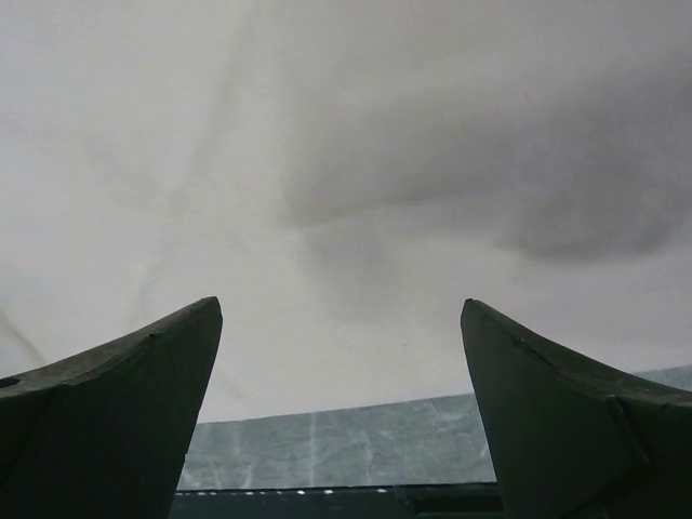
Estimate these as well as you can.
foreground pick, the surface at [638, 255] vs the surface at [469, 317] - The surface at [469, 317]
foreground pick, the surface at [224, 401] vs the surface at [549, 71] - The surface at [549, 71]
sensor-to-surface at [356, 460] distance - 26 centimeters
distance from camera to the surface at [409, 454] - 25 centimeters
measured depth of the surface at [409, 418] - 24 centimeters
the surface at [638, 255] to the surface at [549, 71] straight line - 8 centimeters
